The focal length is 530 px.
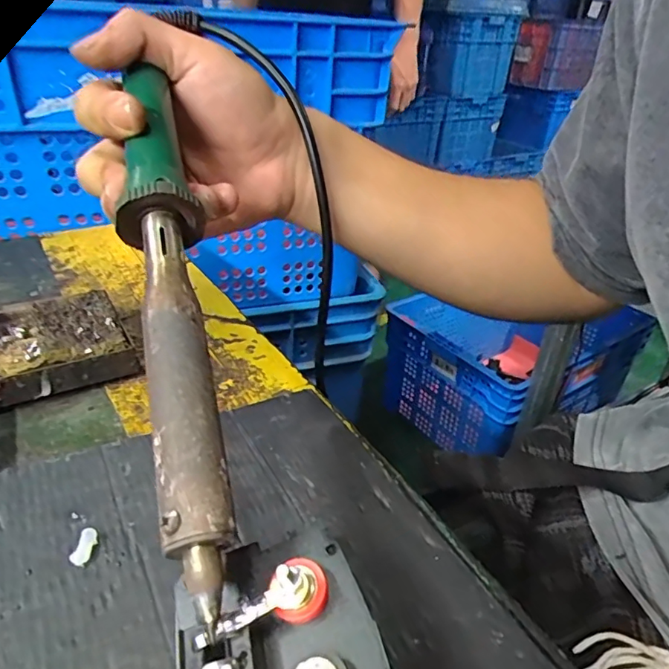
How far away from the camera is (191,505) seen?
0.462 ft

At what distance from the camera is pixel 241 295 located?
61.5cm

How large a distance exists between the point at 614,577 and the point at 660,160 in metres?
0.21

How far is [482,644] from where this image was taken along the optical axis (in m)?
0.16

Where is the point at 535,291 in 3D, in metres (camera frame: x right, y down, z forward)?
(0.135, -0.029, 0.355)

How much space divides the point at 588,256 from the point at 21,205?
48.1cm

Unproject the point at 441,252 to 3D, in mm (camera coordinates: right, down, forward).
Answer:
(67, -52, 331)

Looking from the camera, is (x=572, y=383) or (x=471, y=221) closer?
(x=471, y=221)

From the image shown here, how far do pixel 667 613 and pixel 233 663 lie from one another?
246mm

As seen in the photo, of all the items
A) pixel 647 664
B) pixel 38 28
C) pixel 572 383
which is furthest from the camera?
pixel 572 383

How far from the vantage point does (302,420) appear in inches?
9.60

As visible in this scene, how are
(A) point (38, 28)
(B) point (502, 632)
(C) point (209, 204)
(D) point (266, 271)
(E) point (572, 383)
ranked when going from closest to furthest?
(B) point (502, 632)
(C) point (209, 204)
(A) point (38, 28)
(D) point (266, 271)
(E) point (572, 383)

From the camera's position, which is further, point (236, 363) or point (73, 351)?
point (236, 363)

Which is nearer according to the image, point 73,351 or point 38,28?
point 73,351

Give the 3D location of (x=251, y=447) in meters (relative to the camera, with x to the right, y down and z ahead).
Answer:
(-0.036, 0.049, 0.227)

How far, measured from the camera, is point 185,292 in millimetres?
179

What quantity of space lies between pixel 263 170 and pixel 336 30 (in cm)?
29.9

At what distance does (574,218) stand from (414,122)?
2.08 metres

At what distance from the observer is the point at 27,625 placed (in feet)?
0.52

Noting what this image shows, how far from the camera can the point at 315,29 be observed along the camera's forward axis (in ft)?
1.61

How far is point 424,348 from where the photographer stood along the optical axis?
121.0 cm

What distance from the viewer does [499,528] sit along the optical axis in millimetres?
304

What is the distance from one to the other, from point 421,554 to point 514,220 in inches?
9.38
